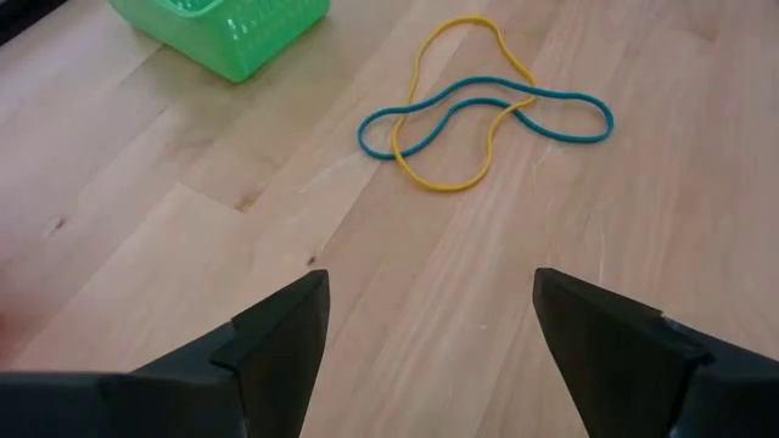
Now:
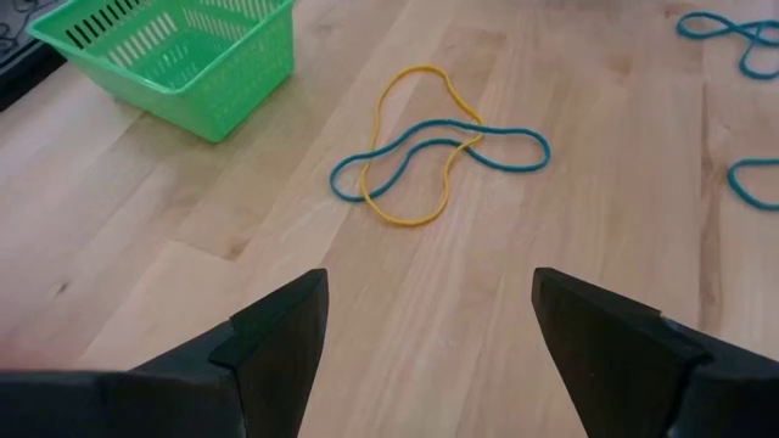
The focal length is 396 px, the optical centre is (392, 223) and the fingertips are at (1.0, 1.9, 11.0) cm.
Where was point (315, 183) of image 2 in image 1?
[341, 136]
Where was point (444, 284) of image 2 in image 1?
[479, 259]
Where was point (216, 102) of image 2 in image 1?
[238, 34]
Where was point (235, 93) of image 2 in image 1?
[262, 26]
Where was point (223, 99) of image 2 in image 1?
[247, 31]
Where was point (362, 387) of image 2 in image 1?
[375, 366]
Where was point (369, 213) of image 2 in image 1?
[399, 173]
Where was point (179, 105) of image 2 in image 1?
[196, 32]
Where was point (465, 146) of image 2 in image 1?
[514, 109]
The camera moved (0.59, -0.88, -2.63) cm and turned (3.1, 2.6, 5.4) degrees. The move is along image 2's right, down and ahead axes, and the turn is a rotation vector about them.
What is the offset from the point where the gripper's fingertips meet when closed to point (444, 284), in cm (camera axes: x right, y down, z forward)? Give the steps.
Same point in image 1: (479, 259)
Lens distortion: small
Without the rotation = (479, 259) rotated by (-3.1, -2.6, -5.4) degrees = (465, 273)
Disparity in x = 465 - 444 = 21 px
Pixels from centre = 465 - 392 = 73 px
Depth = (focal length * move right - pixels from centre * move ahead) / disparity = (396 * 0.59 - 73 * (-2.63)) / 21 = (233.64 - (-191.99)) / 21 = 425.63 / 21 = 20.3 cm
Right of the camera = (x - centre x) * depth / focal length = (444 - 392) * 20.3 / 396 = 2.7 cm
Down from the camera = (y - centre y) * depth / focal length = (284 - 223) * 20.3 / 396 = 3.1 cm
From the fingertips = (right, down, depth) - fingertips = (2.7, 3.1, 20.3) - (1.0, 1.9, 11.0) = (1.7, 1.2, 9.3) cm
If I closed now, would that point be between the fingertips? no
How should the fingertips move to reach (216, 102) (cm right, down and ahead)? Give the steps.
Same point in image 1: (238, 34)
Lens distortion: small
Without the rotation = (238, 34) rotated by (-3.1, -2.6, -5.4) degrees = (205, 72)
Disparity in y = 72 - 102 = -30 px
Pixels from centre = 72 - 223 = -151 px
Depth = (focal length * move down - pixels from centre * move ahead) / disparity = (396 * (-0.88) - (-151) * (-2.63)) / (-30) = (-348.48 - 397.13) / (-30) = -745.61 / (-30) = 24.9 cm
Right of the camera ~ -11.2 cm
Down from the camera ~ -7.6 cm
From the fingertips = (right, down, depth) - fingertips = (-11.2, -7.6, 24.9) - (1.0, 1.9, 11.0) = (-12.2, -9.5, 13.9) cm
If I closed now, would that point be between the fingertips? no
